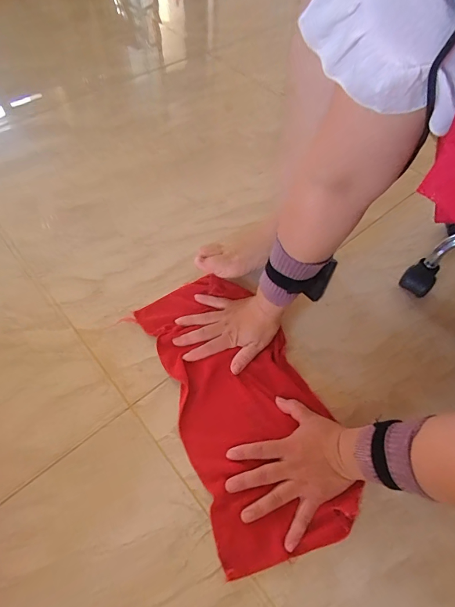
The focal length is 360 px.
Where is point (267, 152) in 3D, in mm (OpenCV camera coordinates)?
(91, -345, 834)

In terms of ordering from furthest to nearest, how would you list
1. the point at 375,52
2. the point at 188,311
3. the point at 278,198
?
the point at 278,198
the point at 188,311
the point at 375,52

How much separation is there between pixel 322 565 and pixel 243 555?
9.4 centimetres

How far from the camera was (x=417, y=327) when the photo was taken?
61.8 cm

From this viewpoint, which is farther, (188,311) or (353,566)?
(188,311)

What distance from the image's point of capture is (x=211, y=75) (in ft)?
3.34

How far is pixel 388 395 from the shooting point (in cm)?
54.5

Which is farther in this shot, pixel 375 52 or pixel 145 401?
pixel 145 401

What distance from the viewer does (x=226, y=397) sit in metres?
0.53

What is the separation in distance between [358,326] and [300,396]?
0.17m

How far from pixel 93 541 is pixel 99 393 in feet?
0.61

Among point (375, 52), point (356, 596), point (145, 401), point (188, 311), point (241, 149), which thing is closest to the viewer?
point (375, 52)

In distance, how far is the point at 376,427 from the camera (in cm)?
42.1

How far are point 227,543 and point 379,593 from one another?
17.9 cm

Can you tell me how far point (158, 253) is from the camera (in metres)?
0.69

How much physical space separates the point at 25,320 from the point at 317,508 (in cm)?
52.0

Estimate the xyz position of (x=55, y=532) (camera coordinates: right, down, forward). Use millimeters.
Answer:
(-209, 278, 442)

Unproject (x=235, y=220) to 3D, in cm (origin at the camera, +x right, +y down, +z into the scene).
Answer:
(1.7, -16.9, 74.1)

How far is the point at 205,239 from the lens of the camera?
711 mm

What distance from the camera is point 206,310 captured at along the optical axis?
60.8 centimetres

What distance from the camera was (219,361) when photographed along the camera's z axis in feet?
1.84

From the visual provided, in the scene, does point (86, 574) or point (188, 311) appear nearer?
point (86, 574)

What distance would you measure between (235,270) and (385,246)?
308mm
